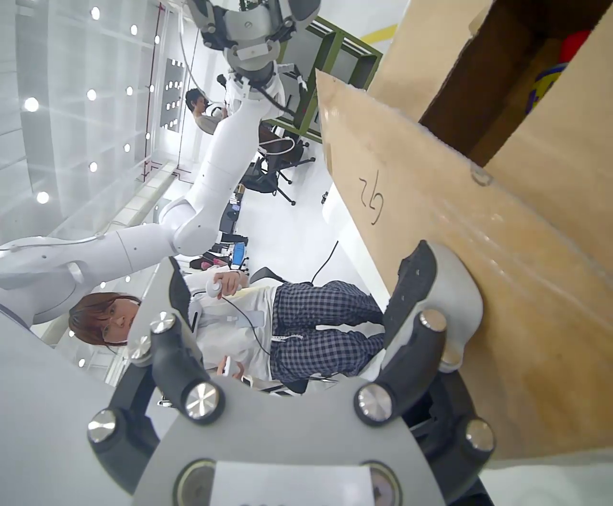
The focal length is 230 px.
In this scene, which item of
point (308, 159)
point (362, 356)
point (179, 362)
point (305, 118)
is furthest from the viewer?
point (308, 159)

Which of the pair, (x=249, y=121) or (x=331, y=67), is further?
(x=331, y=67)

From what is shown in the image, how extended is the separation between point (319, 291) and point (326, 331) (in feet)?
0.496

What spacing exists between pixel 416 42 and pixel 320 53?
5.060 feet

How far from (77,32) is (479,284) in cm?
625.9

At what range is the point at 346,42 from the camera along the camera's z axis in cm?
122.2

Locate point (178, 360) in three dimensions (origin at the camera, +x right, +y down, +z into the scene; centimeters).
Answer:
(-3.6, 3.5, 6.7)

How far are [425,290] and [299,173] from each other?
2.757m

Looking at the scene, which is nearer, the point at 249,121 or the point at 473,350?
the point at 473,350

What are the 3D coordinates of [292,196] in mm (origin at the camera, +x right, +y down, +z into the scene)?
(-105, -583, 2759)

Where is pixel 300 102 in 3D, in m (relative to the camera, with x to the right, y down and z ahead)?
(-0.002, -1.005, 1.576)

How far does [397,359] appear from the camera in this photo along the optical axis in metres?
0.066

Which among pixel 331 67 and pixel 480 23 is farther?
pixel 331 67

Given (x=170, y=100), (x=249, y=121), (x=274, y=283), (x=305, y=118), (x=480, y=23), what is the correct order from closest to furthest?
(x=480, y=23) < (x=249, y=121) < (x=274, y=283) < (x=305, y=118) < (x=170, y=100)

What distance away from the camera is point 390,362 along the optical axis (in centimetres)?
6.7

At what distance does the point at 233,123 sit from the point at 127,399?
0.415 metres

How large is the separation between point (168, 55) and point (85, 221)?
4214 mm

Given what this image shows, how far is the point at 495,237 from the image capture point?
0.240 feet

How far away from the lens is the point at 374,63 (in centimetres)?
128.9

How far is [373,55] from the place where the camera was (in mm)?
1275

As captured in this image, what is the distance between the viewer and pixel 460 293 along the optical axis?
7.5 cm

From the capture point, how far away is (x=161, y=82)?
5186 millimetres

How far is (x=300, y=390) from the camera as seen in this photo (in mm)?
905
